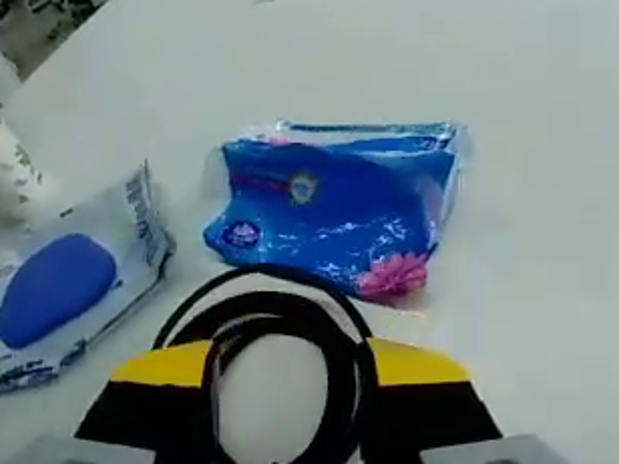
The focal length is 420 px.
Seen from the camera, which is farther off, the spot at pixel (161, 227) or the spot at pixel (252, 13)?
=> spot at pixel (252, 13)
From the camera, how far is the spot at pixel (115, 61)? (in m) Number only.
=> 0.479
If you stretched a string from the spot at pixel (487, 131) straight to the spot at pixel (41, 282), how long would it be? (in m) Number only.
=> 0.306
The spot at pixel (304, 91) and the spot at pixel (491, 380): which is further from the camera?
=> spot at pixel (304, 91)
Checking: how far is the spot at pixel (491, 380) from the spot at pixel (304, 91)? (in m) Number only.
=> 0.240
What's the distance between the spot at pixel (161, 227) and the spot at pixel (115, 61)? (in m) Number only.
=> 0.377
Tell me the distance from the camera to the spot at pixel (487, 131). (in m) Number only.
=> 0.231
